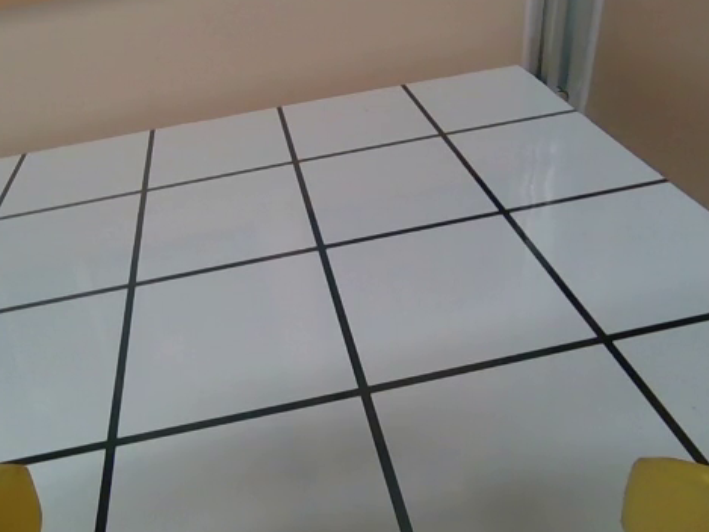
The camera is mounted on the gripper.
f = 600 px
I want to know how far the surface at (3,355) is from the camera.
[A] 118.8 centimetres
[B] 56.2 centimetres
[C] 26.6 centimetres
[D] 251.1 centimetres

C

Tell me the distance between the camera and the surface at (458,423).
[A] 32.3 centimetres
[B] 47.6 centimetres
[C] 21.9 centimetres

C

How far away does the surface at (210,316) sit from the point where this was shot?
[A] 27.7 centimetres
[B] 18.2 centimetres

A

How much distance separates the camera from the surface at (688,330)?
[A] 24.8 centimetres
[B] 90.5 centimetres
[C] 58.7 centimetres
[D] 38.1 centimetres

A

